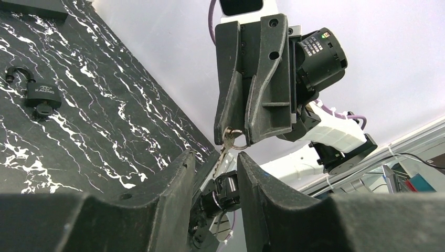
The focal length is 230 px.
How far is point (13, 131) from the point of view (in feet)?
1.323

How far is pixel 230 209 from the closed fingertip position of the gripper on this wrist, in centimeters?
44.9

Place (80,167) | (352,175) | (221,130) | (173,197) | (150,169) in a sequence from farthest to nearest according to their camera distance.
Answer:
(352,175) → (150,169) → (80,167) → (221,130) → (173,197)

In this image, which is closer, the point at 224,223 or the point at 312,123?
the point at 312,123

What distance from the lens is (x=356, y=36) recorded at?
23.96 inches

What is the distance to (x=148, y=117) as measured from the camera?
26.86 inches

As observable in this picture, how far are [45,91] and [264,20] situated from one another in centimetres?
47.9

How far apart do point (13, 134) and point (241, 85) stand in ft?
1.449

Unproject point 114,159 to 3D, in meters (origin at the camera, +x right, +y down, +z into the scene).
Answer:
(-0.239, 0.071, 0.517)

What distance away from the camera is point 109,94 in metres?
0.621

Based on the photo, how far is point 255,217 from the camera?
8.3 cm

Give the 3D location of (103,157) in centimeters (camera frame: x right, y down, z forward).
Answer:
(-25.6, 6.4, 50.0)

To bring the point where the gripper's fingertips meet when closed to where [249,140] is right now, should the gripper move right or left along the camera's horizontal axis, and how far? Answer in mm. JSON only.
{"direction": "right", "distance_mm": 21}

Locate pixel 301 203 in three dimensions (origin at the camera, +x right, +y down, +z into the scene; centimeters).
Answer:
(2.5, 2.2, 6.7)

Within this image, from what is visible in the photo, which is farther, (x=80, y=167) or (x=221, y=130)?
(x=80, y=167)

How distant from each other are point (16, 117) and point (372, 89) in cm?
85.6

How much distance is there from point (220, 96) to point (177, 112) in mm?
651

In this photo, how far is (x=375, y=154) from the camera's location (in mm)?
685

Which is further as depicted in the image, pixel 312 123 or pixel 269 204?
pixel 312 123

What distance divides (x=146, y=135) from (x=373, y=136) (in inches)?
26.75

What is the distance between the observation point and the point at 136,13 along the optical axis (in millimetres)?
788

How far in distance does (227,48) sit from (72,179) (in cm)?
40.4

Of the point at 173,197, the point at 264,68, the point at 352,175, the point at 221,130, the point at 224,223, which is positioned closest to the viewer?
the point at 173,197

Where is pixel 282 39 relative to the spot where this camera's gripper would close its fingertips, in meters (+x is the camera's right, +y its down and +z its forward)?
(0.054, -0.089, 0.033)

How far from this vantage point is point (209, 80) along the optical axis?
79.1 cm

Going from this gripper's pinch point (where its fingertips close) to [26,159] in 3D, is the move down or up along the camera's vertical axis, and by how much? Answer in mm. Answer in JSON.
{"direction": "down", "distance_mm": 37}

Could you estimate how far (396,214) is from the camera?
0.105ft
